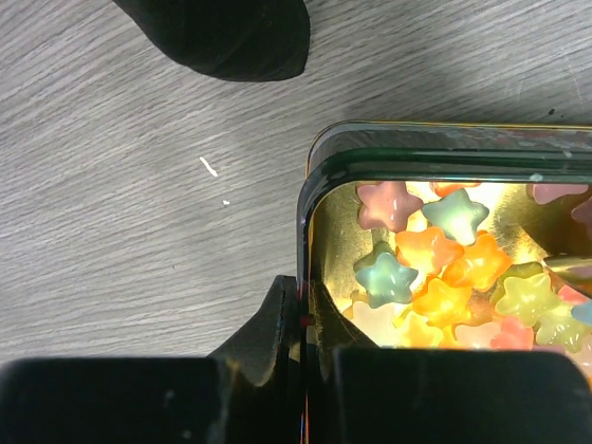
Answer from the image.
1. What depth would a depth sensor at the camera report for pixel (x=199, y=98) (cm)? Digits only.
18.0
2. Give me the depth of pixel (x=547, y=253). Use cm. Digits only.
13.5
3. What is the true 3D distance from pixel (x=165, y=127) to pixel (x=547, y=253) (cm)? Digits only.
16.1
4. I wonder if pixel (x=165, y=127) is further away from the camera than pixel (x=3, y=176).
No.
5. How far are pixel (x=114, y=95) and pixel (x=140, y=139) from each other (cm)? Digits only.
2.1
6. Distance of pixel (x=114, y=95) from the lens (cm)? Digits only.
19.1
